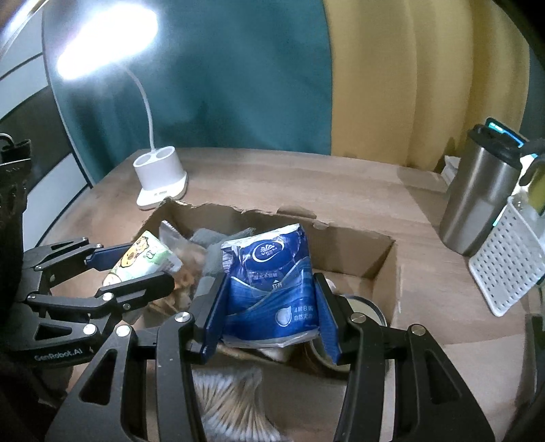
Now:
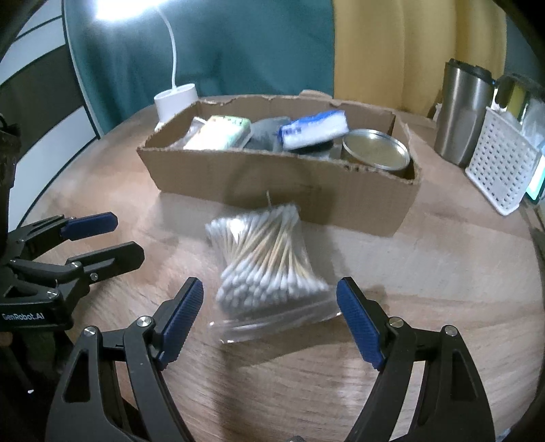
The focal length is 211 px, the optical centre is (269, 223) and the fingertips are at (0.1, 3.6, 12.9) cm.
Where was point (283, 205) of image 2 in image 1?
[247, 368]
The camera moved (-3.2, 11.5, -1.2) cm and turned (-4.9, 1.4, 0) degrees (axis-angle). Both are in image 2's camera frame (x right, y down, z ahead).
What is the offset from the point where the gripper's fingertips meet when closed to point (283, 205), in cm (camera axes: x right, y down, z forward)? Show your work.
Same point in image 1: (247, 368)
Lens distortion: too large to triangulate
Depth by eye ≈ 15.8 cm
Right of the camera = (x - centre x) * depth / focal length = (283 - 269) * 15.8 / 211 = 1.0 cm
Down from the camera = (y - centre y) * depth / focal length = (205 - 223) * 15.8 / 211 = -1.3 cm
Offset = (right, down, depth) - fingertips = (1.0, -1.3, 15.8) - (0.1, 3.6, 12.9) = (0.9, -4.9, 2.9) cm
Is that point where the fingertips would close? no
